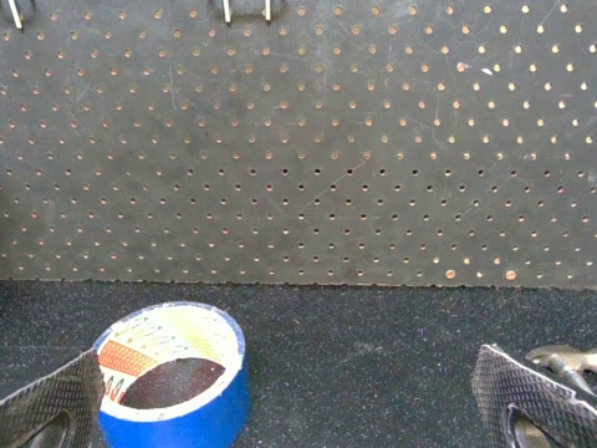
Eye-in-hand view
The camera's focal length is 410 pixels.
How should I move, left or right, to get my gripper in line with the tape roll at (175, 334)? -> Left.
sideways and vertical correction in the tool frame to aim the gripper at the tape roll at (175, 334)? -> 8.1 centimetres to the left; 12.3 centimetres down.
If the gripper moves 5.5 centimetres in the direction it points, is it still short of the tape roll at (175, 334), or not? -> Yep.
